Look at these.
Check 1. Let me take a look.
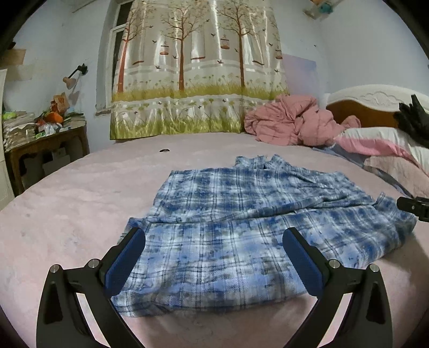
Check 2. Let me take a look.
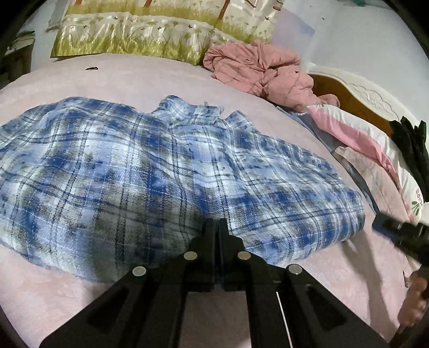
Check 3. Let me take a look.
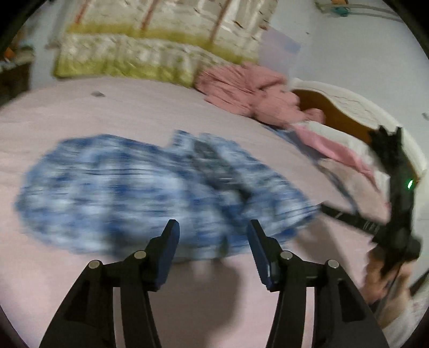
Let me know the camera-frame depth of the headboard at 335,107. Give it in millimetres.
about 869 mm
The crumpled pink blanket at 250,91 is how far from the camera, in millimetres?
about 881 mm
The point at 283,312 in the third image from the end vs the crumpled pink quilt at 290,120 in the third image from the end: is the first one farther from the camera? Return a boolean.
false
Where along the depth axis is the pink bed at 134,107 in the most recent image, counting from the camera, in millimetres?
about 460 mm
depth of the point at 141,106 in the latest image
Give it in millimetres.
about 482 mm
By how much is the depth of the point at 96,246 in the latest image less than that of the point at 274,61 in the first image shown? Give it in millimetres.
1000 mm
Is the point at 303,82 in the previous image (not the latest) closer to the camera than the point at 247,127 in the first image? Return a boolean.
true
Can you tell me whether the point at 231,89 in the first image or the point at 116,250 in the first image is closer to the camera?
the point at 116,250 in the first image
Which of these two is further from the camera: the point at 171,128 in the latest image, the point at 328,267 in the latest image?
the point at 171,128 in the latest image
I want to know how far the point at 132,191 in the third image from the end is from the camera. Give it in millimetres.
about 396 mm
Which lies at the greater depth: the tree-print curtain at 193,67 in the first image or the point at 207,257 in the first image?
the tree-print curtain at 193,67 in the first image
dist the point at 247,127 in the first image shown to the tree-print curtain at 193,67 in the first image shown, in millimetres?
about 674 mm
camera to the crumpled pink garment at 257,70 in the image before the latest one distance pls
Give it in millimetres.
about 741 mm
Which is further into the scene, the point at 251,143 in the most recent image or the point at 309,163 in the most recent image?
the point at 309,163 in the most recent image
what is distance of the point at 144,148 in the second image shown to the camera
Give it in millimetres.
about 121 mm
